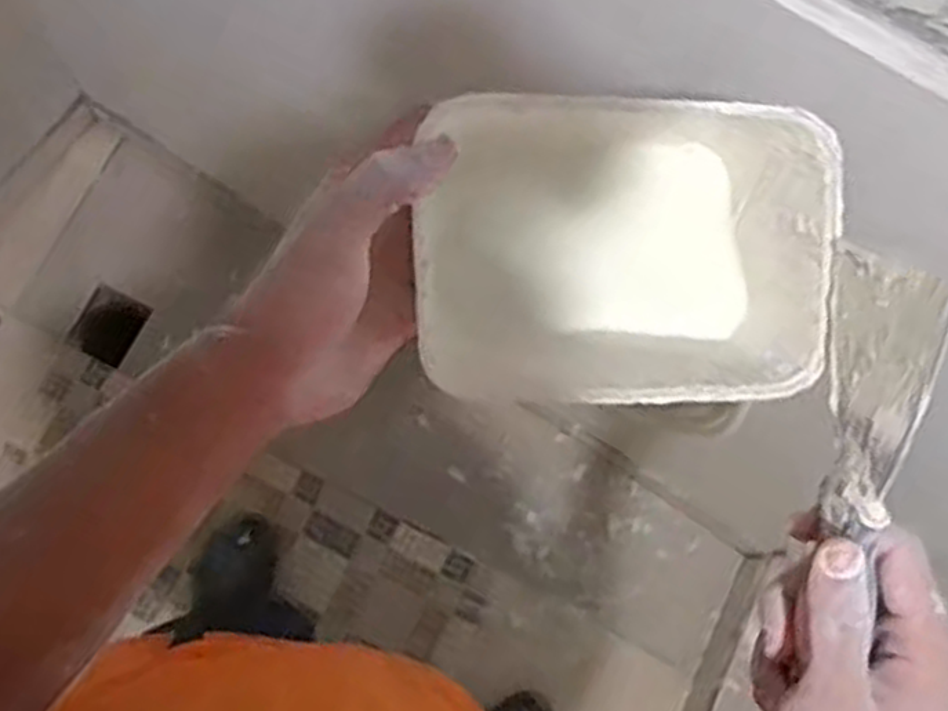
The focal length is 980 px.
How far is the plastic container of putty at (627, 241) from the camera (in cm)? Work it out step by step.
Endpoints: (412, 231), (842, 231)
Real size ≈ 18.4 cm
Size in the image = 842 − 412 = 430 px
Depth = focal length × real size / size in the image = 980 × 18.4 / 430 = 41.9 cm
